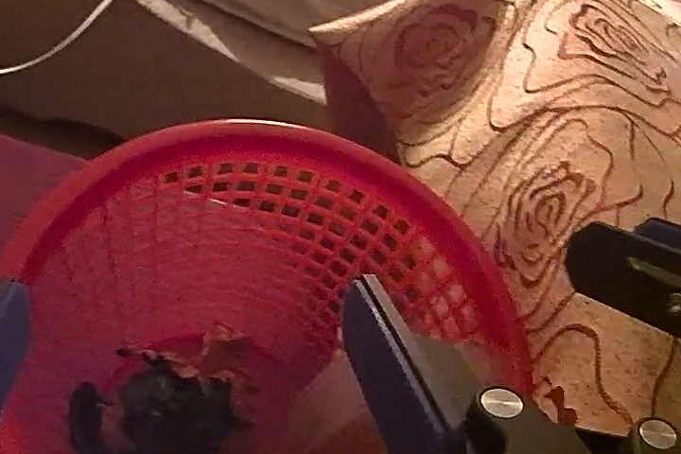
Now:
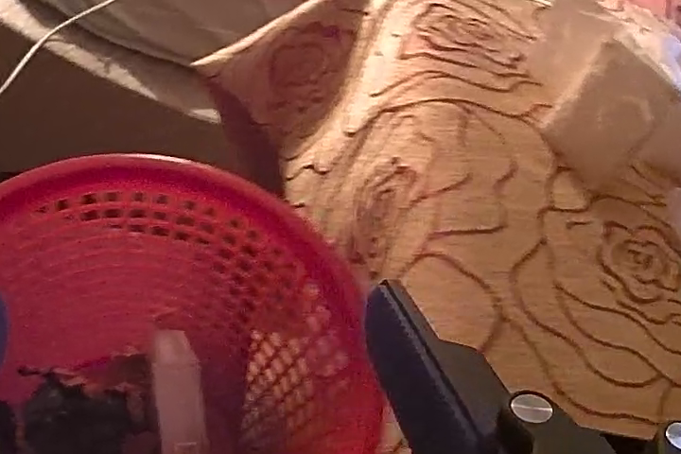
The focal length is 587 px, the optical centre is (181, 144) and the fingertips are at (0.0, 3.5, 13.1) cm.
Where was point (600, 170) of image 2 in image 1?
out of view
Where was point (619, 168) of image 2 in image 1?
out of view
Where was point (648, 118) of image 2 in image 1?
out of view
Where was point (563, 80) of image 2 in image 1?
out of view
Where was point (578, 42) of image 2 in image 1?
out of view
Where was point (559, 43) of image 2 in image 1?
out of view
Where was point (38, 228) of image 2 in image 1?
[161, 196]
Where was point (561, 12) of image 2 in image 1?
out of view
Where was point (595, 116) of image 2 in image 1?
out of view
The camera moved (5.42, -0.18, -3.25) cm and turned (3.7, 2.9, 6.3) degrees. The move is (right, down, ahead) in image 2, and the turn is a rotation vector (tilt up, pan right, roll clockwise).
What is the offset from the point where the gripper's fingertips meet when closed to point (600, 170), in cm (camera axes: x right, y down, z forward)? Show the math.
Match in image 1: out of view, so can't triangulate
Depth by eye ≈ 21.0 cm
Right of the camera ≈ 18.4 cm
Down from the camera ≈ 1.2 cm
Offset = (right, down, depth) − fingertips = (18.4, 1.2, 21.0) − (0.0, 3.5, 13.1) = (18.4, -2.3, 7.9) cm
Between the fingers? no
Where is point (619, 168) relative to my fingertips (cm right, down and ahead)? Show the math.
Match in image 1: out of view, so can't triangulate
Depth by eye ≈ 20.3 cm
Right of the camera ≈ 19.1 cm
Down from the camera ≈ 1.1 cm
Offset = (right, down, depth) − fingertips = (19.1, 1.1, 20.3) − (0.0, 3.5, 13.1) = (19.1, -2.4, 7.2) cm
Between the fingers? no
